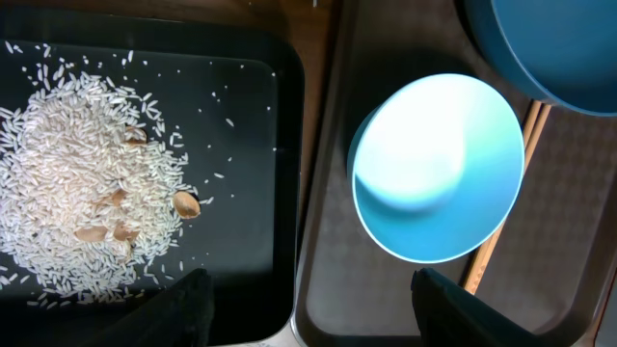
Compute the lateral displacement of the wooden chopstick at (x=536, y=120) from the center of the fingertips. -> Right 18.5 cm.
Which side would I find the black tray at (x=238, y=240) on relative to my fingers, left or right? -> Left.
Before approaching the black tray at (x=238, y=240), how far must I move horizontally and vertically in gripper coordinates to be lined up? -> Left 5.1 cm; down 6.8 cm.
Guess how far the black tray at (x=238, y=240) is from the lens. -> 22.2 cm.
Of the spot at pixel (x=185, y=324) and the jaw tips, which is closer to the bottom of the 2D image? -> The spot at pixel (x=185, y=324).
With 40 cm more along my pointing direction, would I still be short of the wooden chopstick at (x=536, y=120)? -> Nope.
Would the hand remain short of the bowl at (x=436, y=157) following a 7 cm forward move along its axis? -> Yep.
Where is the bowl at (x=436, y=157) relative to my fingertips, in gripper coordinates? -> Right 9.6 cm; down 2.2 cm; forward 15.0 cm.
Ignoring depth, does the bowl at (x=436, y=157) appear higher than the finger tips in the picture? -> Yep.
